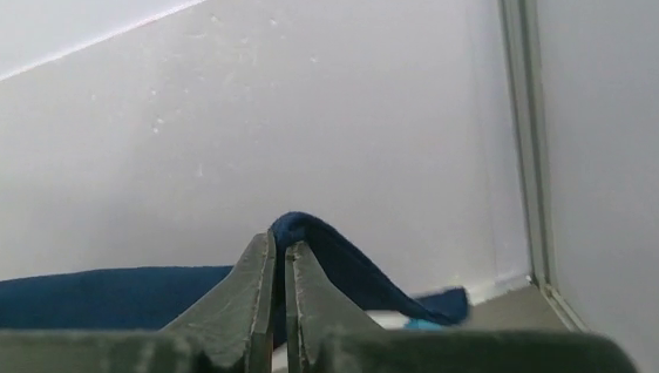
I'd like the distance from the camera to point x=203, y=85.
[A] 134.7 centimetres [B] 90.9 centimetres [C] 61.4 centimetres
[C] 61.4 centimetres
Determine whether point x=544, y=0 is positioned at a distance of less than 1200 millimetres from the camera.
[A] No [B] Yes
[B] Yes
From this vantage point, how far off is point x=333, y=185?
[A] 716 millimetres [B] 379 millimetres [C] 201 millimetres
[A] 716 millimetres
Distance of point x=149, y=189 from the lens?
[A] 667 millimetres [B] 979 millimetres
[A] 667 millimetres
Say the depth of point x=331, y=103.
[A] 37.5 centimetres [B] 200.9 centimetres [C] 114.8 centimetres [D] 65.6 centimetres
[D] 65.6 centimetres
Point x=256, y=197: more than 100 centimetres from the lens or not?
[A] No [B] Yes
[A] No
